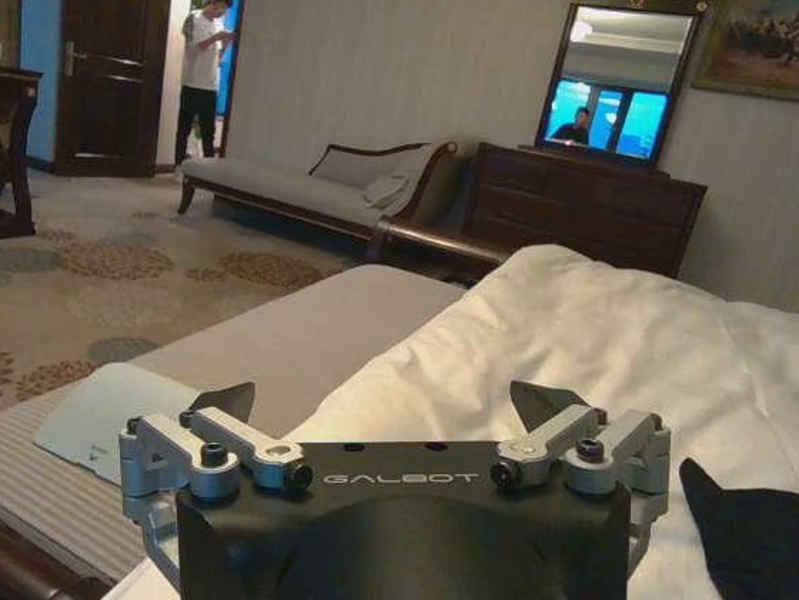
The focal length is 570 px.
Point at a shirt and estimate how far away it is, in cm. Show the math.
Position in the image: (200, 63)
Opposite edges: (197, 87), (204, 16)
Size in the image = sqrt((204 - 197)^2 + (87 - 16)^2) = 71 px
Actual size ≈ 54.0 cm
Depth = focal length * actual size / size in the image = 570 * 54.0 / 71 = 433.5 cm
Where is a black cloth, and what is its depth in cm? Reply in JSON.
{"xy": [197, 103], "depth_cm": 454.1}
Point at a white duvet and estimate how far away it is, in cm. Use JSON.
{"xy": [631, 339], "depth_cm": 95.8}
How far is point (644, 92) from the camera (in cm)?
320.9
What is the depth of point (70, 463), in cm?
66.4
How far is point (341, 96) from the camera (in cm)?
401.3
